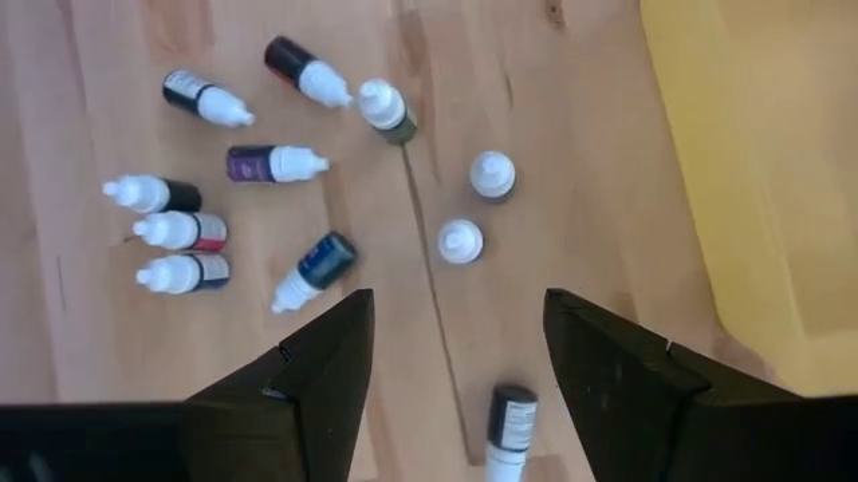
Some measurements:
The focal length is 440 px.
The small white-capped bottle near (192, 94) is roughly 1.7 cm across.
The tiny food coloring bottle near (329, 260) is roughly 1.7 cm across.
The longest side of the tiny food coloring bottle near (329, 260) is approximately 5.0 cm.
